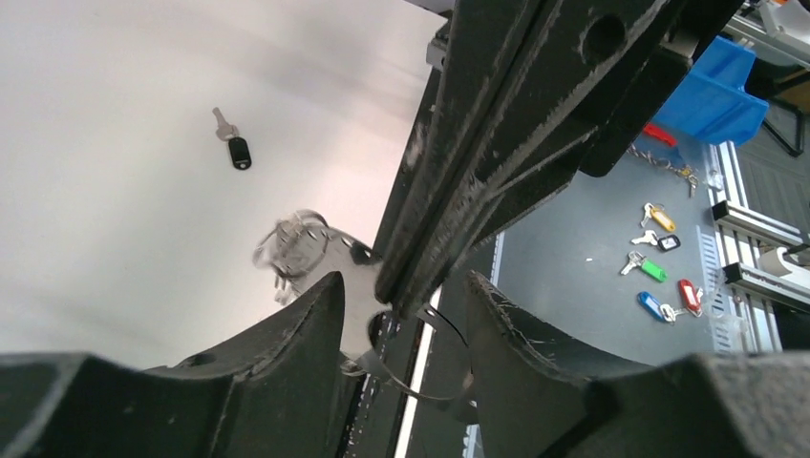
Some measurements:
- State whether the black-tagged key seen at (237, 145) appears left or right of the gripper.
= left
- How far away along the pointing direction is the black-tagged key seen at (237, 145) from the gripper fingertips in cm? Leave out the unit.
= 32
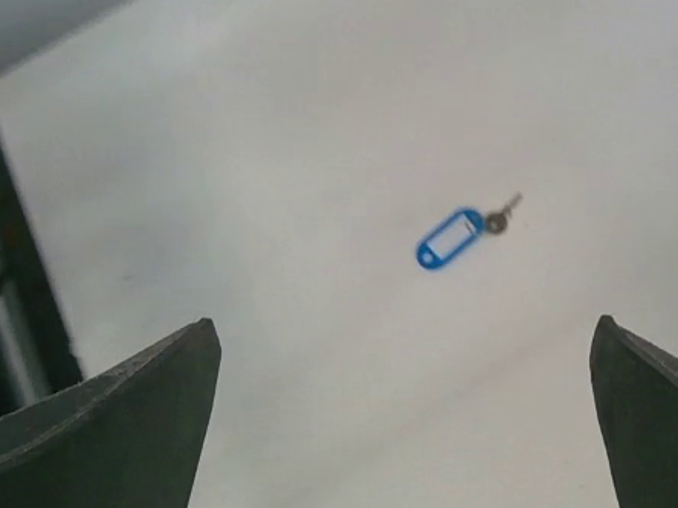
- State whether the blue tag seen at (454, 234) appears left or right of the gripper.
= right
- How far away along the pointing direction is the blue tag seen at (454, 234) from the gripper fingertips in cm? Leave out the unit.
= 19
